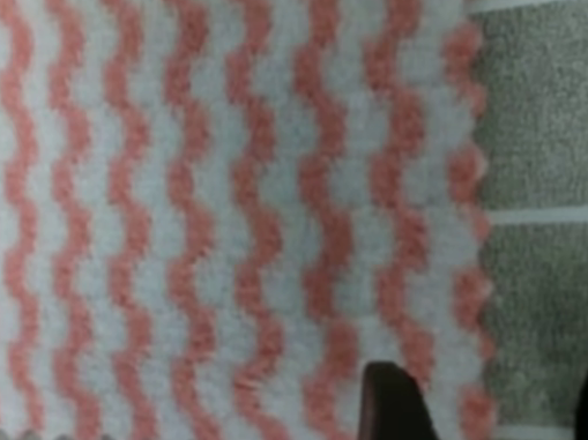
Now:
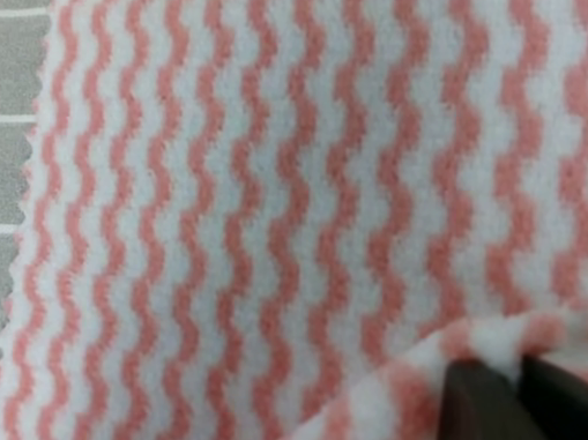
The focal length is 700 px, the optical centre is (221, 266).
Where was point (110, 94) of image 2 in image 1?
out of view
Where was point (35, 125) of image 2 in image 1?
out of view
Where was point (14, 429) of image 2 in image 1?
out of view
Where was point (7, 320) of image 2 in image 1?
out of view
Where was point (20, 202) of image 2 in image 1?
out of view
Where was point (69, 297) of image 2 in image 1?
out of view
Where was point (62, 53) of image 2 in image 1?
out of view
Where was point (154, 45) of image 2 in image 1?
out of view
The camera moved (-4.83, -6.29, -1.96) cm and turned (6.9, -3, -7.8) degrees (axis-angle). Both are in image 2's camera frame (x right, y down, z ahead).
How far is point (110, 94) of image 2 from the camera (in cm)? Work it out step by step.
Same point in image 1: out of view, so can't triangulate
Depth by eye ≈ 22.7 cm
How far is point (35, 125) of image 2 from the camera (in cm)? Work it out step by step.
Same point in image 1: out of view, so can't triangulate
Depth by eye ≈ 24.0 cm
